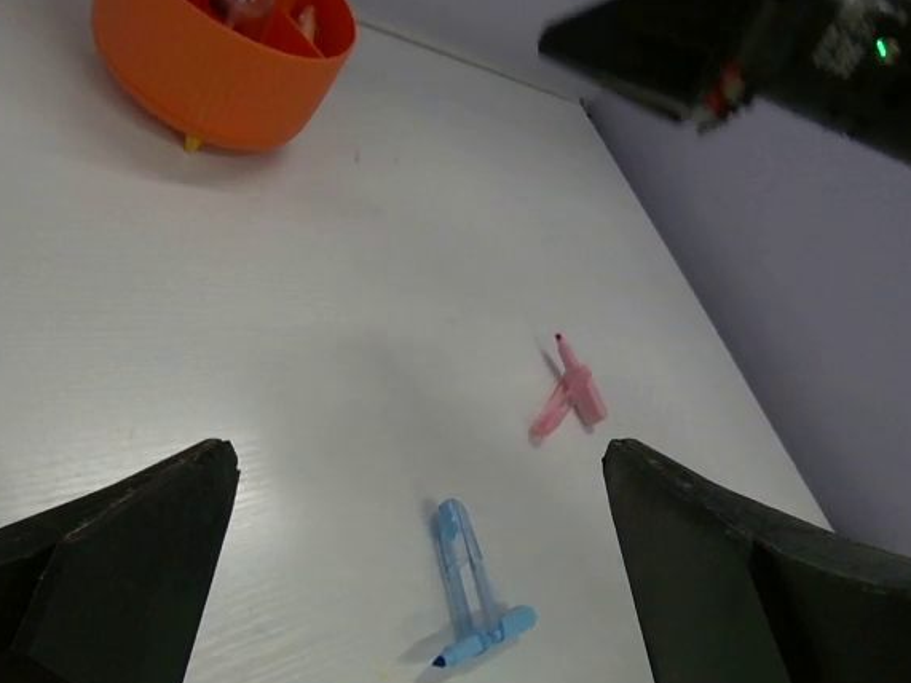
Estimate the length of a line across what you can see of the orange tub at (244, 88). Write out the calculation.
Real size ≈ 13.2 cm
Edge pixels: (112, 71), (337, 71)
Size in the image = 337 - 112 = 225 px
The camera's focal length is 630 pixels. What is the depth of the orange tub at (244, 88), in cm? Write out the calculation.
Distance = focal length * real size / size in the image = 630 * 13.2 / 225 = 37.0 cm
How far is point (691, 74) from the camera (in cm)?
27.7
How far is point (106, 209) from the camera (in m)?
0.345
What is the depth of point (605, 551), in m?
0.449
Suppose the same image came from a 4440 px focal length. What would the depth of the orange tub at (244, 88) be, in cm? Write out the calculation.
Distance = focal length * real size / size in the image = 4440 * 13.2 / 225 = 260.5 cm
